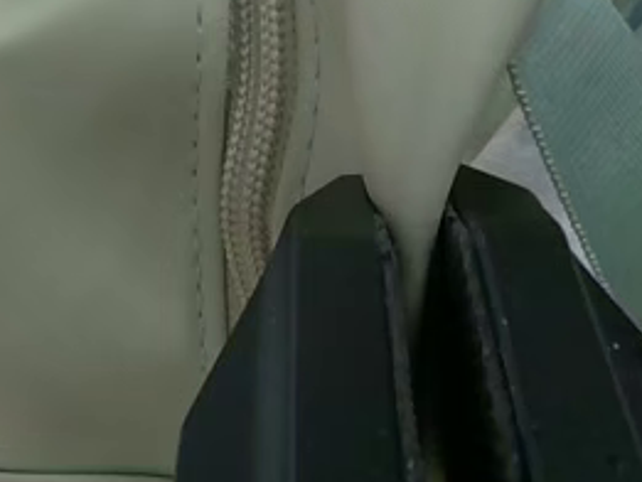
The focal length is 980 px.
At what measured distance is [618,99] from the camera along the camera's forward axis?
0.101 m

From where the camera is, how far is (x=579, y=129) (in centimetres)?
10.0

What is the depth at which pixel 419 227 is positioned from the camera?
8.5 centimetres

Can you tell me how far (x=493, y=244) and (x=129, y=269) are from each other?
0.054 meters

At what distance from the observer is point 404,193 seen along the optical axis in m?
0.086

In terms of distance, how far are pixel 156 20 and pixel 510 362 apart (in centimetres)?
5.8

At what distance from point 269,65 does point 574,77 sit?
0.105 feet

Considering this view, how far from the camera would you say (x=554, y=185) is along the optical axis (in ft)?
0.329

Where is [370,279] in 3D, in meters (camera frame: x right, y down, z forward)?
(0.004, 0.003, 0.071)

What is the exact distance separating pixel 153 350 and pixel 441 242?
0.150 ft

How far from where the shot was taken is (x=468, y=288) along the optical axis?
2.85 inches

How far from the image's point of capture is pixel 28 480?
12.9 cm

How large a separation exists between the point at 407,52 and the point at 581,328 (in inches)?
1.37

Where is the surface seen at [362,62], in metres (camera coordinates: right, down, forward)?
(0.004, -0.018, 0.095)

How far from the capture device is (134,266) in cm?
11.5

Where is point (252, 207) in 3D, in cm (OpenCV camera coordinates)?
(-0.8, -0.4, 10.8)

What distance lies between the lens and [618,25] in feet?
0.331

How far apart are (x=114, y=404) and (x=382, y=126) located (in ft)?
0.173
